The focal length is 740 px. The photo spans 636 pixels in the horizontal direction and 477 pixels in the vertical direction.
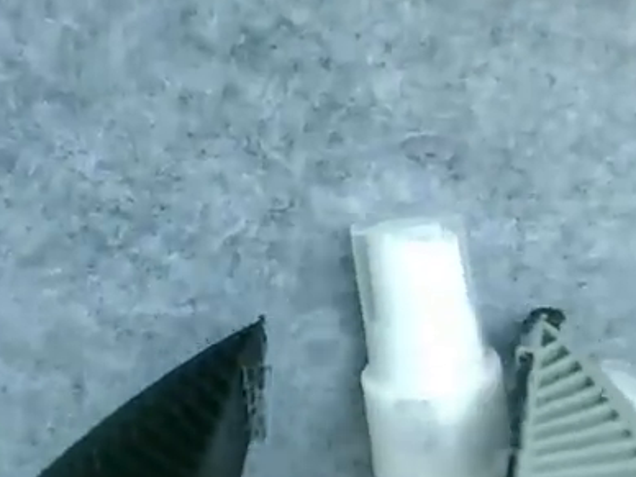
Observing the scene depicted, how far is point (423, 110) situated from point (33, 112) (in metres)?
0.061

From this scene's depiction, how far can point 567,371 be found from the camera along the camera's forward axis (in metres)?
0.114

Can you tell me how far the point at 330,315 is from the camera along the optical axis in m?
0.126

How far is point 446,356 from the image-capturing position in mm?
118

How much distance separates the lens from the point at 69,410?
13.1 centimetres

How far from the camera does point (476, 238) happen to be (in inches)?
4.82

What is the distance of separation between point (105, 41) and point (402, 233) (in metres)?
0.055

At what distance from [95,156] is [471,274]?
0.064 metres

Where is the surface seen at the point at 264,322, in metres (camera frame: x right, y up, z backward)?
(-0.009, -0.014, -0.127)

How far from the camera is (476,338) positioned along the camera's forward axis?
12.1cm

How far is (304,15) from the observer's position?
11.1 centimetres

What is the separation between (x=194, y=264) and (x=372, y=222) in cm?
3.1

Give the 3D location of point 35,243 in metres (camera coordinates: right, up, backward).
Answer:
(-0.047, -0.001, -0.122)

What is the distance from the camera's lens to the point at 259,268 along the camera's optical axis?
123 mm

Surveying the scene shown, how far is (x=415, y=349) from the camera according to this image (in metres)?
0.118

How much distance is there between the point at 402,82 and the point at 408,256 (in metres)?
0.027

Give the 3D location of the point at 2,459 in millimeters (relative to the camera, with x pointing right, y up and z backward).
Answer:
(-58, -41, -134)
